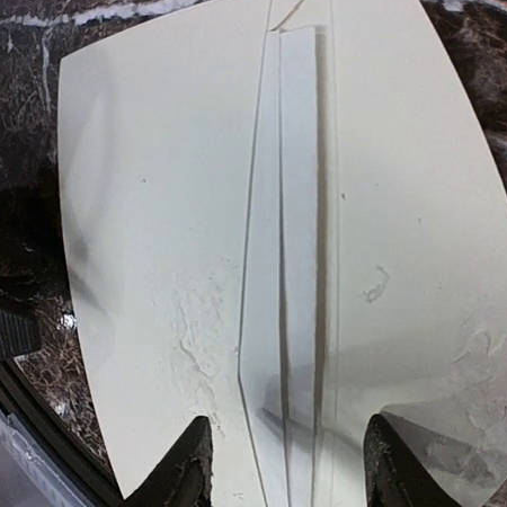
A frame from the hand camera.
Depth-wise, along the approach, the envelope lies in front of the fingers by 0.022 m.
Pointing the fingers straight at the envelope calls for a shift of 0.002 m right and 0.041 m up.
